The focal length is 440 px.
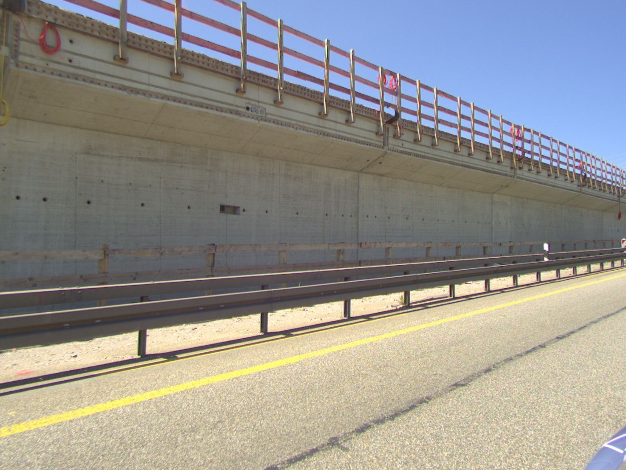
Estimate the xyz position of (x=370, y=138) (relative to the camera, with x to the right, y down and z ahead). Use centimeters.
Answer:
(166, -271, 1294)

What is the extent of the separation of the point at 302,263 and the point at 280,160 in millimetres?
3072

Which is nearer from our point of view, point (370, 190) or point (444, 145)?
point (370, 190)

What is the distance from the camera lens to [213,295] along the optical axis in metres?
10.1

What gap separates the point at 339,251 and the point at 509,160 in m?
12.3

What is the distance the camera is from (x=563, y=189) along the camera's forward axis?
2549 centimetres

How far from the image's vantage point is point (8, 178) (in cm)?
711

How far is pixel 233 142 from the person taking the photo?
1027cm

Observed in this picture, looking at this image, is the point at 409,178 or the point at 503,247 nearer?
the point at 409,178

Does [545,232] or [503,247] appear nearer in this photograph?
[503,247]

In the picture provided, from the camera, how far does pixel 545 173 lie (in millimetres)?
23130

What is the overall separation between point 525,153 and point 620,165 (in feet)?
58.5

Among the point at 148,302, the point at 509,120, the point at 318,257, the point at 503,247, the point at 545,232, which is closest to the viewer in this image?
the point at 148,302

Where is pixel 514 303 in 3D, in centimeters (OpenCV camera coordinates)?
(431, 141, 994)

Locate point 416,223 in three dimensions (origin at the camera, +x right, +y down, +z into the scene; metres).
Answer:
(3.77, -0.41, 16.52)

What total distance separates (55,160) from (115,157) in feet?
3.77

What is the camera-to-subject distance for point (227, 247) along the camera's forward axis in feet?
28.2

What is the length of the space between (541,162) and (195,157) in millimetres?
19150

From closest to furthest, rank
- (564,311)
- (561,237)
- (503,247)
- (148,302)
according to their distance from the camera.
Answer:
(148,302), (564,311), (503,247), (561,237)

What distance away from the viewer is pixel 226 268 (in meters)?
8.64

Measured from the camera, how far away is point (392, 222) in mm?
15472

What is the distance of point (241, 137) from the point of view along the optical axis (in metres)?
10.2

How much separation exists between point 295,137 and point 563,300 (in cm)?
716
